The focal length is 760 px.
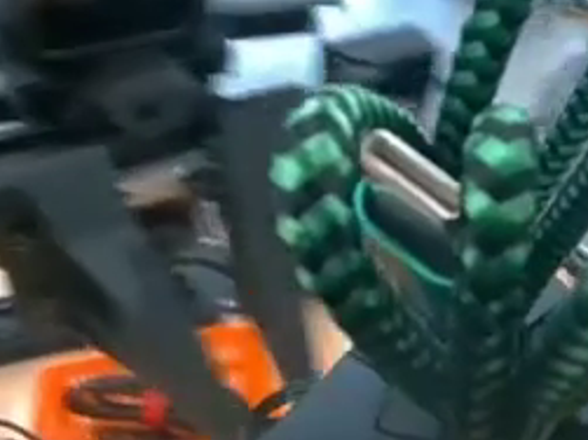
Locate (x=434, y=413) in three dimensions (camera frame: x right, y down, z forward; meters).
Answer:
(0.012, 0.017, 0.066)

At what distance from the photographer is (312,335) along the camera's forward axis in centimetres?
18.4

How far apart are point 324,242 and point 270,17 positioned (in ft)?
3.703

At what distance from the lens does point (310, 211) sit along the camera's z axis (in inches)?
2.57

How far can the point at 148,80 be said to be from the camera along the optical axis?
21.2 centimetres

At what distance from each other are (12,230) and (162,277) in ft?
0.129

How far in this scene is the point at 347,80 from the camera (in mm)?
225

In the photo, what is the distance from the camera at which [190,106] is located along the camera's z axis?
0.215m

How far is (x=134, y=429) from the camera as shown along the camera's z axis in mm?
532

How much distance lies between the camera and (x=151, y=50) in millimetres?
214

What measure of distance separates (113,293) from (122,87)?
61 millimetres

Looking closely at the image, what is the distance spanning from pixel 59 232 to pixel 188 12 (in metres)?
0.069

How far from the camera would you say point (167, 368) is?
0.564ft

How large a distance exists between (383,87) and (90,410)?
38.2 cm

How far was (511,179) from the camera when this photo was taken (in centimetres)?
6.0

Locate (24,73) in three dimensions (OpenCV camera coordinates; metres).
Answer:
(-0.070, -0.039, 0.207)

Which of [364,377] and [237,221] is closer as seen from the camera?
[364,377]

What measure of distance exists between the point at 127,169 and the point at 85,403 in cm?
36.2

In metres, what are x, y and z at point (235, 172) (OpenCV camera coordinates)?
(-0.015, -0.013, 0.203)
